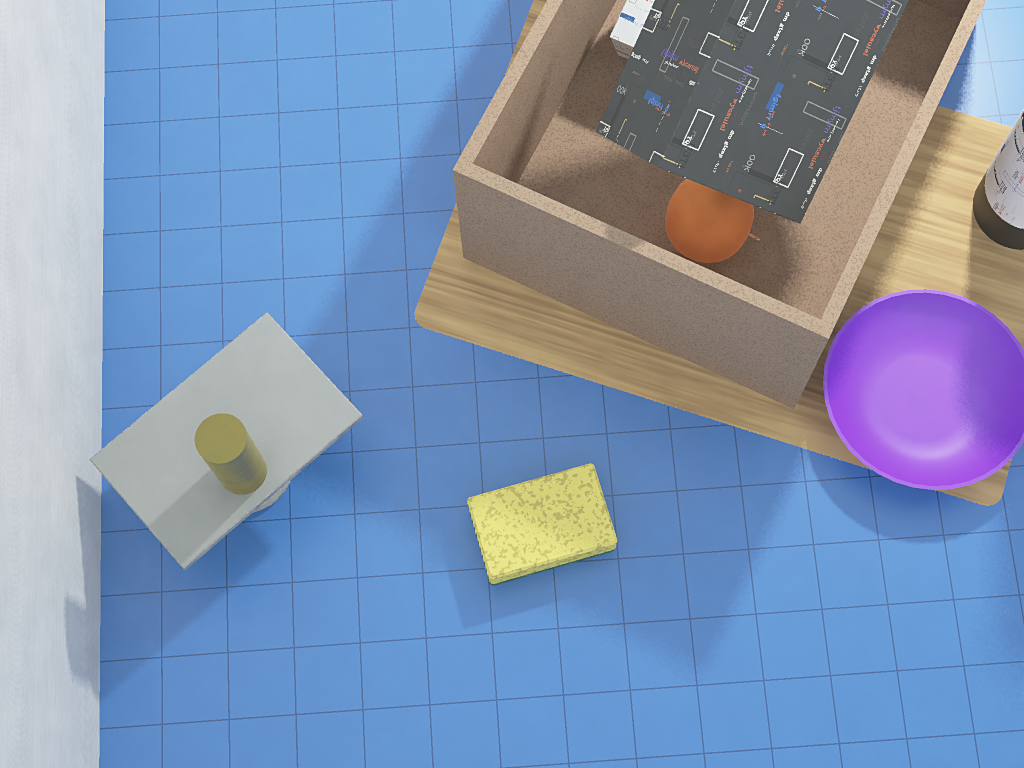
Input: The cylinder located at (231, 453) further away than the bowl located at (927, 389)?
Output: No.
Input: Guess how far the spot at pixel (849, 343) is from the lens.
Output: 133 centimetres.
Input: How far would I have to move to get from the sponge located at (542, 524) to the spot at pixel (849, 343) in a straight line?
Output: 29 centimetres.
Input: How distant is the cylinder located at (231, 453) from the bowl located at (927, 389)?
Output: 56 centimetres.
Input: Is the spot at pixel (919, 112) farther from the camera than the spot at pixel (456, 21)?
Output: No.
